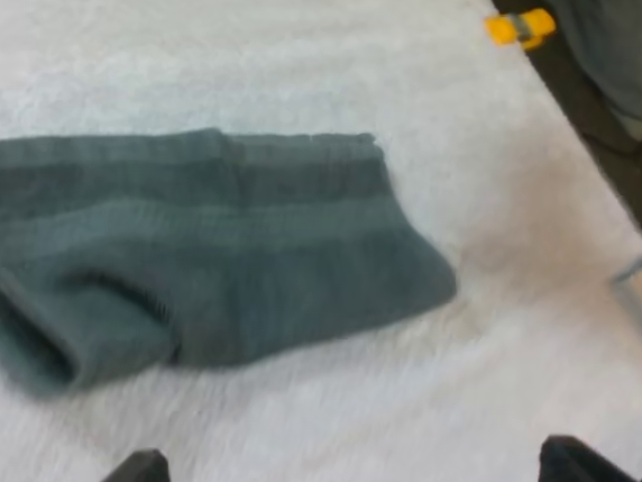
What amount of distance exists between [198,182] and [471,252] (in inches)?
7.63

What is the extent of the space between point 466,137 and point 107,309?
30.6 cm

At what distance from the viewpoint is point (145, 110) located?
0.355 meters

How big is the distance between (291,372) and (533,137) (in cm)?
32.8

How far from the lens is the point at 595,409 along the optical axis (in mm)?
444

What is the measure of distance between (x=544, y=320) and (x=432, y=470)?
0.156 meters

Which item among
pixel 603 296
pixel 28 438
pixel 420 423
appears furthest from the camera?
pixel 603 296

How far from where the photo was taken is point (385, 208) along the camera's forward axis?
422 millimetres

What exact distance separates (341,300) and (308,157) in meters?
0.088

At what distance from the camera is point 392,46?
502 millimetres

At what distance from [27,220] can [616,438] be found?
0.375 meters

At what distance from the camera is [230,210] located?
1.164 ft

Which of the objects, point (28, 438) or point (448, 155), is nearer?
point (28, 438)

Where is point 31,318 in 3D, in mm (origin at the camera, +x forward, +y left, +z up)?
(279, 117, -31)

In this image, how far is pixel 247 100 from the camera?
39.8 cm

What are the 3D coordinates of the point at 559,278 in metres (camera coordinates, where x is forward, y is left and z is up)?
(0.493, -0.172, -0.027)

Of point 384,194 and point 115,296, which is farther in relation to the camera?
point 384,194

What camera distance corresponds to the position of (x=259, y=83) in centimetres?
41.0

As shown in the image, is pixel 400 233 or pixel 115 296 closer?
pixel 115 296

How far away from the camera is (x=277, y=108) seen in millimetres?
409

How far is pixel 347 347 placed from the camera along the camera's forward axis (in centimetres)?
36.0

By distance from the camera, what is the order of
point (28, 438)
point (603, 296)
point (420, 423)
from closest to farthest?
point (28, 438), point (420, 423), point (603, 296)

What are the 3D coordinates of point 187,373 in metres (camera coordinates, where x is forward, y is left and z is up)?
(0.307, 0.060, -0.060)
